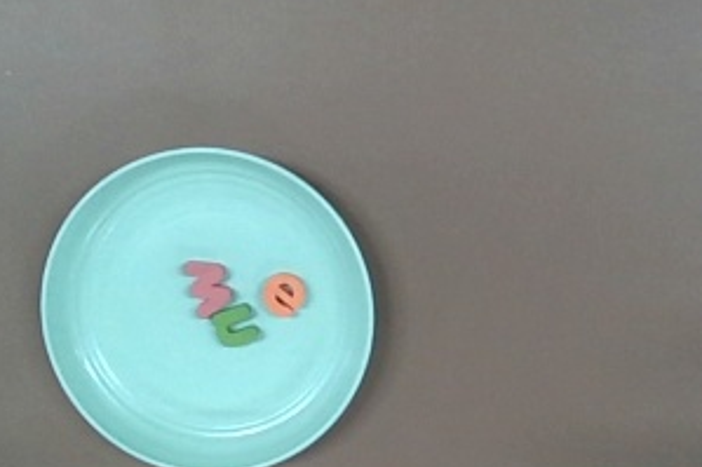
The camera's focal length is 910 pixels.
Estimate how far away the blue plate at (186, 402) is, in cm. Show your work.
Physical size ~ 19.8 cm
Edge pixels: (43, 312), (372, 312)
Apparent size = 372 - 43 = 329 px
Depth = focal length * physical size / apparent size = 910 * 19.8 / 329 = 54.8 cm
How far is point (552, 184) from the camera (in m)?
0.538
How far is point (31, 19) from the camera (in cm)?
53.8
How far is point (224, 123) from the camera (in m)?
0.543
